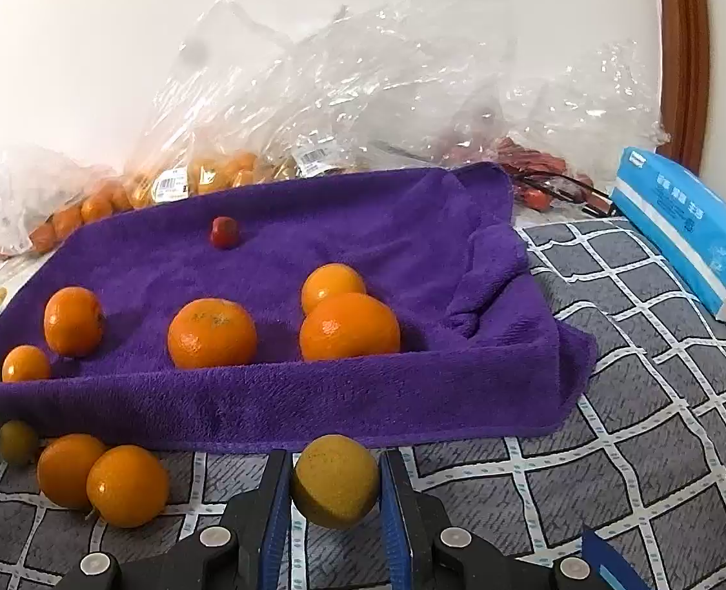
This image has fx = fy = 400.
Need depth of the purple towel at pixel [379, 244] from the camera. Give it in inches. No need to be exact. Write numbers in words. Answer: Ten inches.
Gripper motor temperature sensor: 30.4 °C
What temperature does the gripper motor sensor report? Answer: The gripper motor sensor reports 30.4 °C.
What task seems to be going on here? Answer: Picking up and sorting fruit
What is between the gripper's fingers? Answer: A round, dull yellow fruit
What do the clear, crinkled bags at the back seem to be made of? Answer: Thin clear plastic
